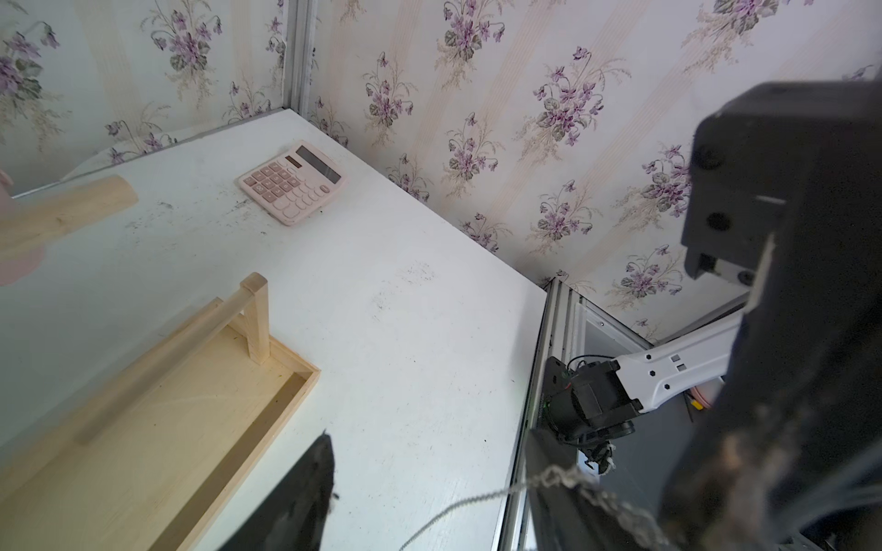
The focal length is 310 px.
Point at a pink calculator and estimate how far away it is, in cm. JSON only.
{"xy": [298, 180], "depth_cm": 55.0}
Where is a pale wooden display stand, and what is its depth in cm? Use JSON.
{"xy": [130, 479], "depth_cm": 28.1}
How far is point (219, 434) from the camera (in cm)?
32.5
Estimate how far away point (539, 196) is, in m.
0.65
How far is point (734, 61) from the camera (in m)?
0.44
